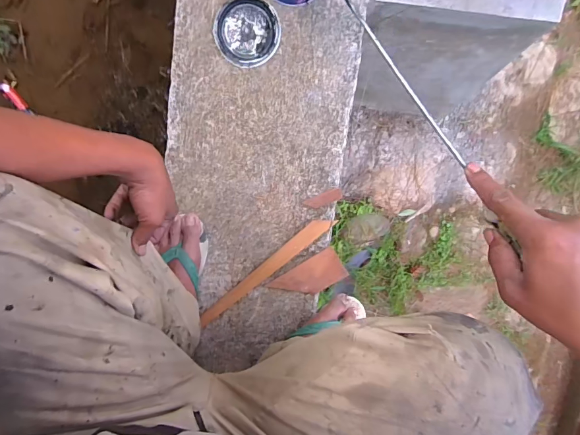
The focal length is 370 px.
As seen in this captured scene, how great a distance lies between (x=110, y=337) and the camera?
0.308 meters

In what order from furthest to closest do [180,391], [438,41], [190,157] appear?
[438,41], [190,157], [180,391]

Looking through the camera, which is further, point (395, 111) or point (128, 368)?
point (395, 111)

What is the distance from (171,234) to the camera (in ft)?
1.992

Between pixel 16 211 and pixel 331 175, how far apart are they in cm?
45.8

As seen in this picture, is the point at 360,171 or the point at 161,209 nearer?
the point at 161,209

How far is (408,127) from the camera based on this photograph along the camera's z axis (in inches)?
47.63

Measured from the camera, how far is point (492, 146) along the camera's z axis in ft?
4.099

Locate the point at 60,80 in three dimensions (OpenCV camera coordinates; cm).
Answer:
(-79.4, -47.2, 130.2)

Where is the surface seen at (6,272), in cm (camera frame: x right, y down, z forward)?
(-18.5, 3.6, 23.8)

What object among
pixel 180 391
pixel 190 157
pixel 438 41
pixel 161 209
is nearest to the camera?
pixel 180 391

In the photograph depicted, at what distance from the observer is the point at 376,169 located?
1.240 meters

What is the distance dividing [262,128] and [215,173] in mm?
108

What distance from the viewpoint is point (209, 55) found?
0.611 meters

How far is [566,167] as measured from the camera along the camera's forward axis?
1.249 m

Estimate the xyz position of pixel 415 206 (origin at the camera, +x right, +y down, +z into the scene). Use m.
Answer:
(0.423, -0.035, 1.249)

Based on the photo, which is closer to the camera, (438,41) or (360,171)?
(438,41)

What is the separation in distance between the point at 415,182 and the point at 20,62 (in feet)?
4.529

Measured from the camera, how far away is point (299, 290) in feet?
2.126

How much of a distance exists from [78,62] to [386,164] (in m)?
1.107

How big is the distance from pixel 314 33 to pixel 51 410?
59.8cm

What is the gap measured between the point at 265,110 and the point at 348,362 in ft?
1.431

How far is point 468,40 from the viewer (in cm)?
70.6
